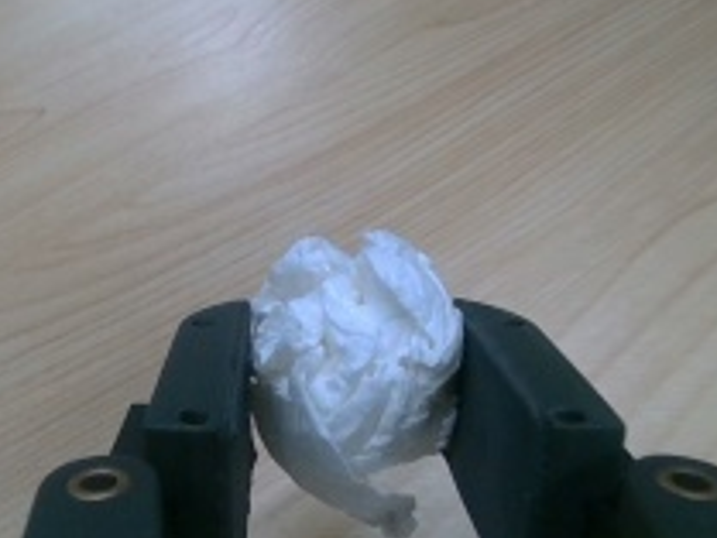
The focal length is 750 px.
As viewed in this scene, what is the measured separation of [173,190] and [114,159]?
0.85 inches

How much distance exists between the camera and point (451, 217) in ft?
0.654

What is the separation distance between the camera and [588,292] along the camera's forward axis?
0.186 metres

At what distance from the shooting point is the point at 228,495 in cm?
7.3

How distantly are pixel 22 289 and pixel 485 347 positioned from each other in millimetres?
131

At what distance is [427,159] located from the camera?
212 millimetres

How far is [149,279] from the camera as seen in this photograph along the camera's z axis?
0.182 m

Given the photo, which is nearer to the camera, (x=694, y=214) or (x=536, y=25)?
(x=694, y=214)

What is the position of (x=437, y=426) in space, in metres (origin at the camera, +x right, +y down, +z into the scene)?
(0.010, 0.021, 0.099)

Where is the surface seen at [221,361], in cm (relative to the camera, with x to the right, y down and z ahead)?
(-1.6, 1.1, 8.6)

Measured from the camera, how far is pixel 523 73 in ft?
0.777

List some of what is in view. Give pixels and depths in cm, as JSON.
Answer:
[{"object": "crumpled paper ball", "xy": [355, 361], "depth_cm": 9.1}]

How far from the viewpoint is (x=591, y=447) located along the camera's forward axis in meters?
0.075

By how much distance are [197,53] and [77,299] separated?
9.9 cm

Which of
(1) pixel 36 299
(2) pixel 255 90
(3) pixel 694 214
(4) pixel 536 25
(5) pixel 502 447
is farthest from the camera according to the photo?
(4) pixel 536 25

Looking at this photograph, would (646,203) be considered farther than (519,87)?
No

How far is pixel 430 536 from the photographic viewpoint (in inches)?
5.76
